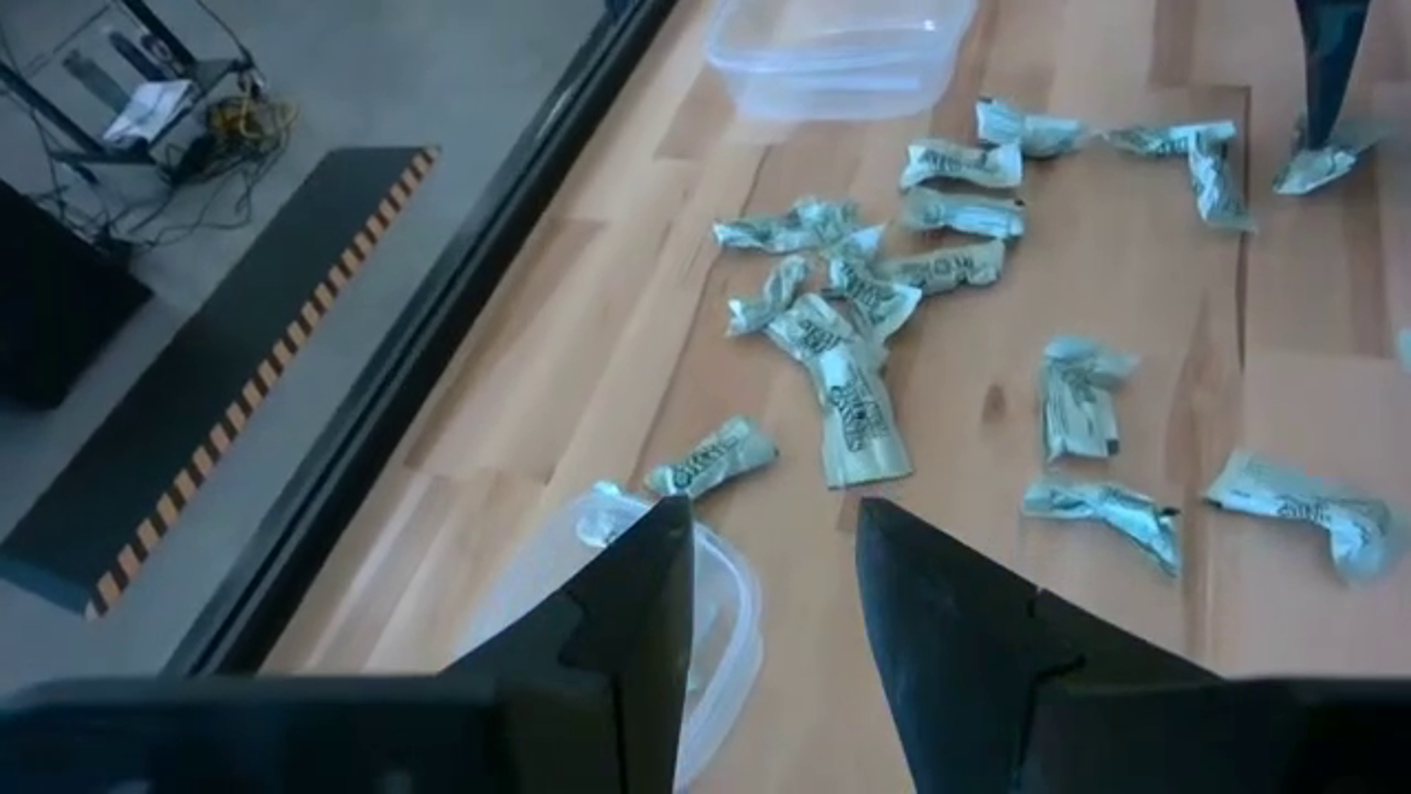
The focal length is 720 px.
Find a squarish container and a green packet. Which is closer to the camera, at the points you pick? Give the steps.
Squarish container: pixel (821, 58), depth ≈ 37.7 cm
Green packet: pixel (1065, 499), depth ≈ 24.8 cm
Compare the depths: 24.8 < 37.7
Closer: green packet
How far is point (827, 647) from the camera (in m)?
0.252
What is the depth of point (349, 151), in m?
2.289
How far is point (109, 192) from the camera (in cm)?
251.5
